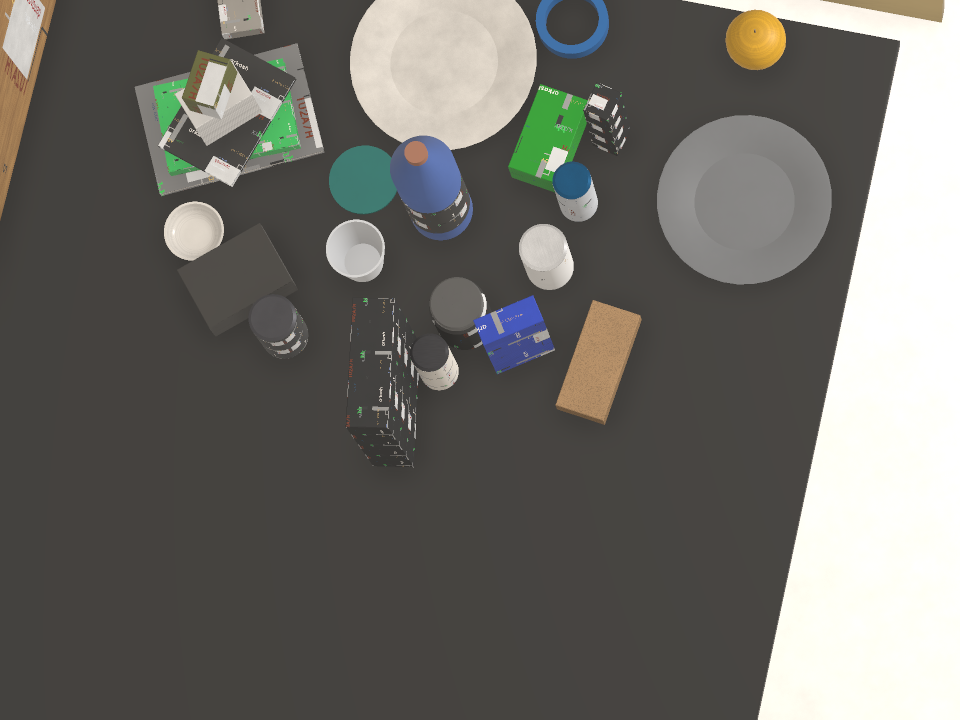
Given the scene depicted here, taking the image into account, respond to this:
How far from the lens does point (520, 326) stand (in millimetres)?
5182

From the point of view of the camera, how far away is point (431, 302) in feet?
17.280

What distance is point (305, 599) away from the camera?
5328mm

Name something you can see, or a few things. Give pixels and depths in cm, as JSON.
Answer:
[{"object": "can", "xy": [575, 191], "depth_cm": 527.0}]

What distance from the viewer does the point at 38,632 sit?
535.6cm

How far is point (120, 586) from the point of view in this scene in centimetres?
535.8

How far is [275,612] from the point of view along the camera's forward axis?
532.8cm

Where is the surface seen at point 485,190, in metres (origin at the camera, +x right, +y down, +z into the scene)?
(0.008, -0.236, 5.422)

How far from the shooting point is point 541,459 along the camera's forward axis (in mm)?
5335

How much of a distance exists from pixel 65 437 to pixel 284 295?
0.363 m

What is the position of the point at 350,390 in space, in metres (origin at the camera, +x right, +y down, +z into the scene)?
(-0.169, 0.040, 5.088)

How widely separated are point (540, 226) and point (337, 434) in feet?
1.342

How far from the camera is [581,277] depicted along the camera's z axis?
538.3cm

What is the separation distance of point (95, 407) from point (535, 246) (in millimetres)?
664

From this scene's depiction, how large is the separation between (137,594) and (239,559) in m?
0.149
